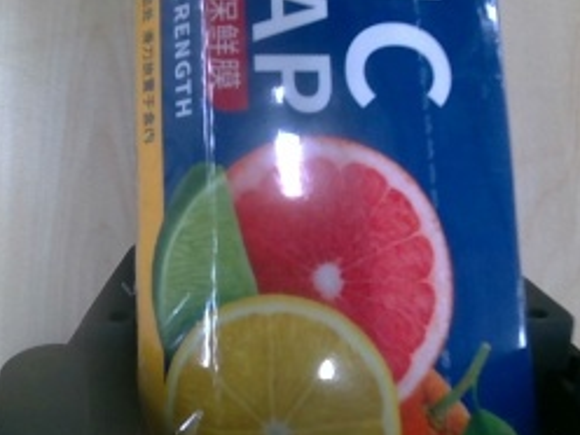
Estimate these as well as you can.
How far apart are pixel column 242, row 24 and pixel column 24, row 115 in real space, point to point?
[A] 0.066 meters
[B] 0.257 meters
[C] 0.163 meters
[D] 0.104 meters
C

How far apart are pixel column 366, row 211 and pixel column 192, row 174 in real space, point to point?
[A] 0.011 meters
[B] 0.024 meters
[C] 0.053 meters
B

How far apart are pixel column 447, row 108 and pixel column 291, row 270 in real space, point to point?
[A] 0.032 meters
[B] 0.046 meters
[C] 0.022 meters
A

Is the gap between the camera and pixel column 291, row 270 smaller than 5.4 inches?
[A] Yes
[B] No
A

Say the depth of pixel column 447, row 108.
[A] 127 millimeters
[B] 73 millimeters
B

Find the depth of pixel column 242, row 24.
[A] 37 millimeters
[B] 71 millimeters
B

